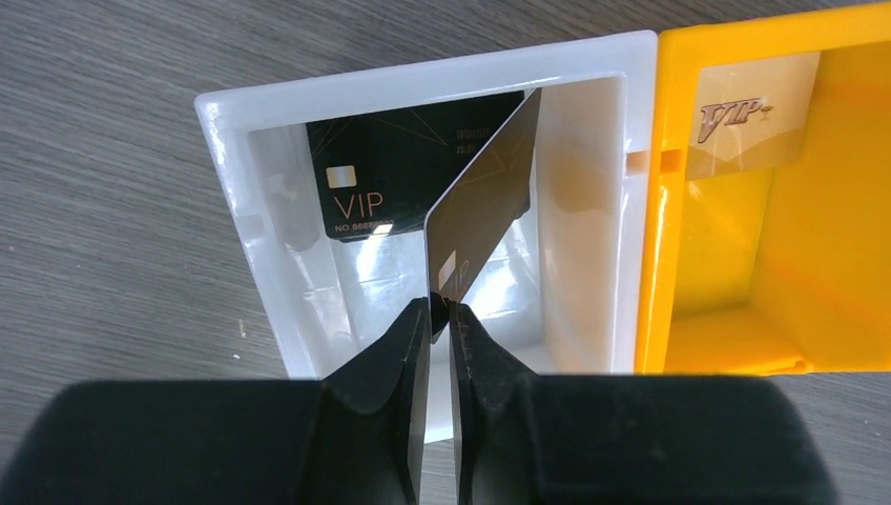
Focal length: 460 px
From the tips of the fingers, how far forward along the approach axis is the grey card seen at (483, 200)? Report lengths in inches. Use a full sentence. Moving straight along its axis, the tool tip reaches the level of the grey card seen at (483, 200) after 1.1 inches.
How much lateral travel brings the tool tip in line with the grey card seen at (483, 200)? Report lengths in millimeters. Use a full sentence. In the left-right direction, the grey card seen at (483, 200) is displaced from the claw by 16 millimeters right.
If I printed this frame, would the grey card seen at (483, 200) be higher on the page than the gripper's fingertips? Yes.
